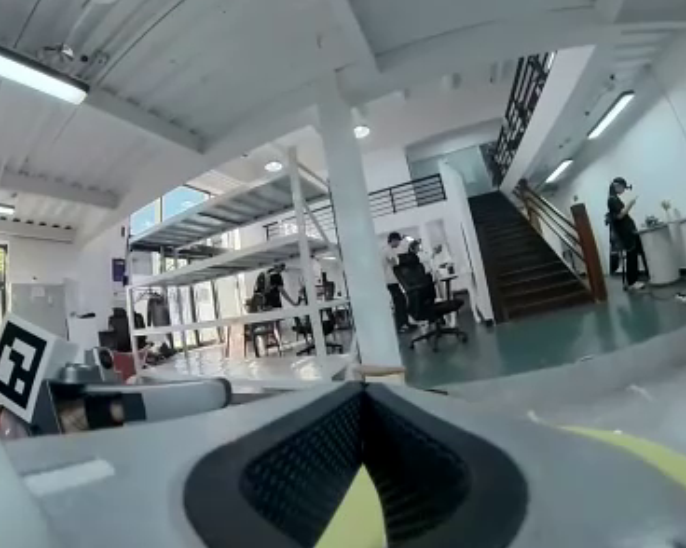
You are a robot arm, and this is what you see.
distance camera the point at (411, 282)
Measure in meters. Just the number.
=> 3.13
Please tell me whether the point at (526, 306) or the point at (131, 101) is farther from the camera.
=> point at (526, 306)
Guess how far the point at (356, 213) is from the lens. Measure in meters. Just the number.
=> 1.98
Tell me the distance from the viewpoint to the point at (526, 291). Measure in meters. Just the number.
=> 3.31
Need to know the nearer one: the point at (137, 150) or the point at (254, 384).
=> point at (254, 384)
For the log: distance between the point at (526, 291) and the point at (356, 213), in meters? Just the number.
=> 2.79
